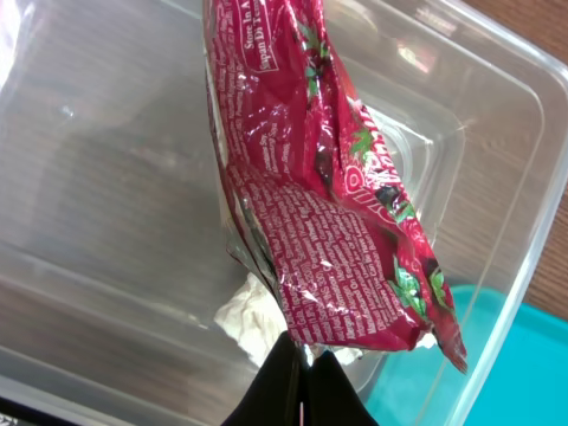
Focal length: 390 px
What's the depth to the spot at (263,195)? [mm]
From the viewpoint of this photo, the spot at (263,195) is 86 mm away.
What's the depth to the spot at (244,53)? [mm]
From the viewpoint of this photo, the spot at (244,53) is 91 mm away.
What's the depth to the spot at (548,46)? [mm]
From the viewpoint of this photo, the spot at (548,46) is 250 mm away.
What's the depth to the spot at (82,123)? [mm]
From the viewpoint of this photo, the spot at (82,123) is 223 mm away.
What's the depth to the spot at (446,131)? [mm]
From the viewpoint of this photo, the spot at (446,131) is 238 mm away.
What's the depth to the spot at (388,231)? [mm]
From the viewpoint of this photo, the spot at (388,231) is 82 mm away.
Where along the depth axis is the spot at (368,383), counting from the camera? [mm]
From where the picture was taken, the spot at (368,383) is about 236 mm away.
